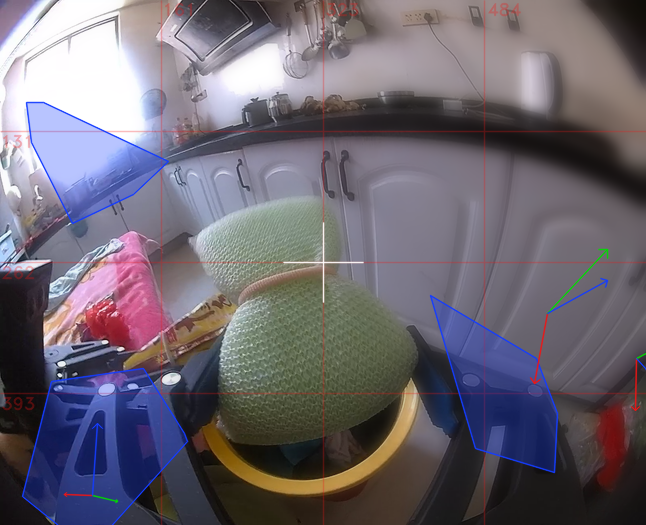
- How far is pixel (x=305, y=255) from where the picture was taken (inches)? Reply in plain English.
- Somewhere near 4.2 in.
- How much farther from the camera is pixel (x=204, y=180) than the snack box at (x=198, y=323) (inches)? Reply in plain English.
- It's 36.1 in deeper.
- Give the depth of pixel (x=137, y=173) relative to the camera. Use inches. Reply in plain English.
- Depth: 53.9 in.
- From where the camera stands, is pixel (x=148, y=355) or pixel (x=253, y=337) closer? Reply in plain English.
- It looks like pixel (x=253, y=337) is nearer.
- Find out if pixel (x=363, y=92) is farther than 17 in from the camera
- Yes.
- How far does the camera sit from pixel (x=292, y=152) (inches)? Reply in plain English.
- 24.8 in, roughly.
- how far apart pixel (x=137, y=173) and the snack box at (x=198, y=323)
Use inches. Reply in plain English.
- roughly 73.7 in
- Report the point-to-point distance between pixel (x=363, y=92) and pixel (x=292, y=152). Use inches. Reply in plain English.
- Around 23.3 in.
